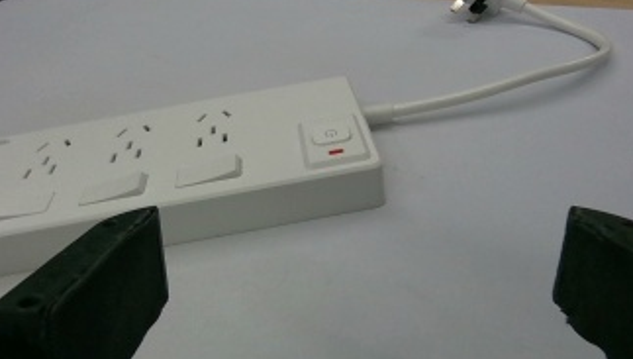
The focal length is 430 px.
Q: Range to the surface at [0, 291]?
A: Around 18.6 centimeters.
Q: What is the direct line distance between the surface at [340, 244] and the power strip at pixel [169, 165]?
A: Approximately 8.8 centimeters.
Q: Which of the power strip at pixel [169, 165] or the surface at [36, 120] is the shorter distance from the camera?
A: Looks like the power strip at pixel [169, 165].
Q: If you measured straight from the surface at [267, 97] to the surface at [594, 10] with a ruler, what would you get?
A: That's roughly 26.6 centimeters.
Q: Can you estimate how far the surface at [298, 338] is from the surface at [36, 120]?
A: About 26.7 centimeters.
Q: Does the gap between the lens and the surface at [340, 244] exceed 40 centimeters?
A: no
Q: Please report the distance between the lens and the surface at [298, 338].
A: 15.1 centimeters or so.
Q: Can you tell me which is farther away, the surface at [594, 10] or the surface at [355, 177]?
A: The surface at [594, 10] sits farther back.
